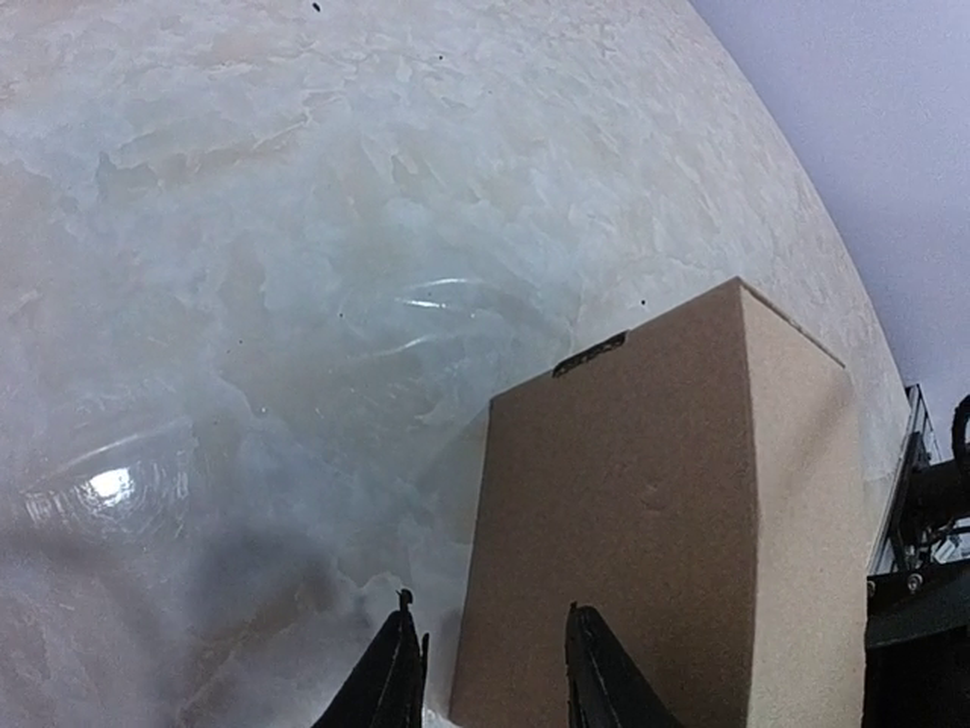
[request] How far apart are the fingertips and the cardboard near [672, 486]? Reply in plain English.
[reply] Right now, the cardboard near [672, 486] is 4.6 cm from the gripper tips.
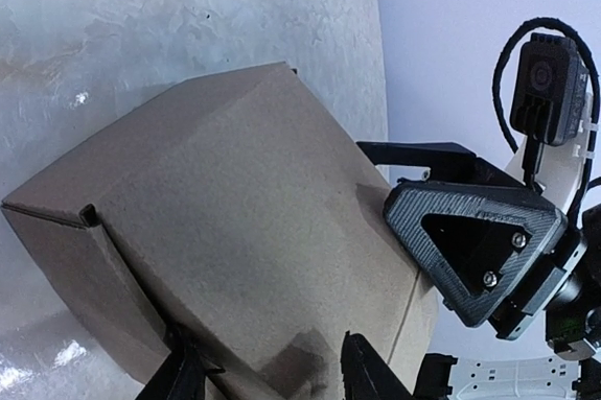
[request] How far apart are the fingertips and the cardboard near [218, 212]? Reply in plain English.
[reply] Right now, the cardboard near [218, 212] is 4.2 cm from the gripper tips.
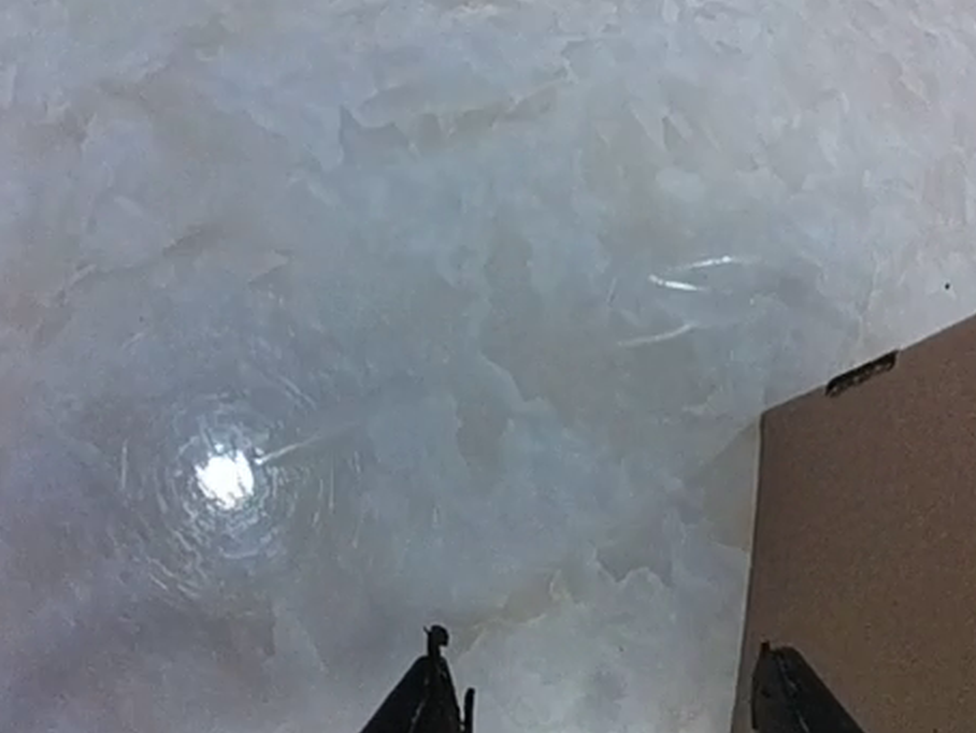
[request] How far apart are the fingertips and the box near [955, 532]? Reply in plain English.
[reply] Right now, the box near [955, 532] is 8.6 cm from the gripper tips.
